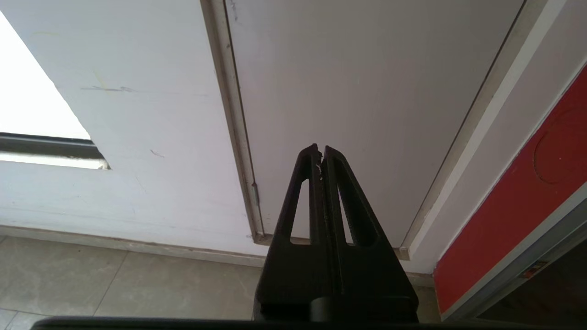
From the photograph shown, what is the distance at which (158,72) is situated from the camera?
0.625 meters

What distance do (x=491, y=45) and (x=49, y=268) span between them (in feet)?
5.540

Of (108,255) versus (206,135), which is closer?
(206,135)

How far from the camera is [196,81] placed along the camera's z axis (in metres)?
0.630

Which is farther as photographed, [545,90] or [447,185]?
[447,185]

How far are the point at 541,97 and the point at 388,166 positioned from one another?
1.111 ft

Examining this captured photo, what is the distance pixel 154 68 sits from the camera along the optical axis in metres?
0.620

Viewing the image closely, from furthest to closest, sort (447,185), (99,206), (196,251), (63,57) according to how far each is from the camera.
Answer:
1. (196,251)
2. (99,206)
3. (447,185)
4. (63,57)

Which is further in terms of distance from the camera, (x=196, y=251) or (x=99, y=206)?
(x=196, y=251)

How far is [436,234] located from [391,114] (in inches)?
18.74

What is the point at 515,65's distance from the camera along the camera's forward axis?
0.542m

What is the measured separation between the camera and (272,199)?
0.957 meters

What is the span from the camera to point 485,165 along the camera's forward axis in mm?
694

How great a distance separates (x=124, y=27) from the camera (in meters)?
0.562

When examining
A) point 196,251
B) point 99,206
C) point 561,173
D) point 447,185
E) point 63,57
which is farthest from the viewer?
point 196,251

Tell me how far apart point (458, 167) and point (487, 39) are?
0.319m

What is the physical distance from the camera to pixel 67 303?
1157mm

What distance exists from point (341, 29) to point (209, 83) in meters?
0.287

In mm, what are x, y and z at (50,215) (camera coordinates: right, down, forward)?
(-968, 204, 1191)

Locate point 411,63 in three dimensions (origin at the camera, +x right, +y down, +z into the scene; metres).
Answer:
(0.228, -0.196, 0.575)

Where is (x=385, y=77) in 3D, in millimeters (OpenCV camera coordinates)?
(187, -177, 602)

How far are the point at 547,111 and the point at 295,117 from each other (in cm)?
50.3

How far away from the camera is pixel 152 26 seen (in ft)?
1.817
